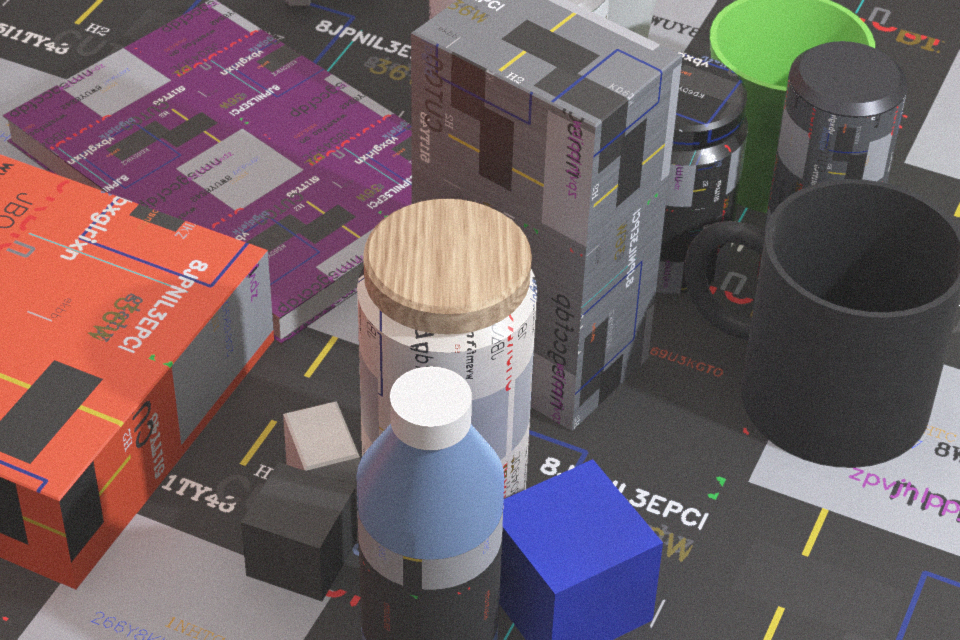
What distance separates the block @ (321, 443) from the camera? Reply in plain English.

Its depth is about 888 millimetres.

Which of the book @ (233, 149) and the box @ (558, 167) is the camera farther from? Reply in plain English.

The more distant is the book.

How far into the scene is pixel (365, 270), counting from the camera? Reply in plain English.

I'd estimate 800 millimetres.

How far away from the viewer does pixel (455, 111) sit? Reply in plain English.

About 868 millimetres.

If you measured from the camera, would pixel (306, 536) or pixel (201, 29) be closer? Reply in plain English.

The closer one is pixel (306, 536).

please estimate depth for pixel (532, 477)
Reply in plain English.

Close to 924 millimetres.

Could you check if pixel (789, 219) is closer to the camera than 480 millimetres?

No.

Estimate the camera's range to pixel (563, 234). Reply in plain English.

Estimated at 868 millimetres.

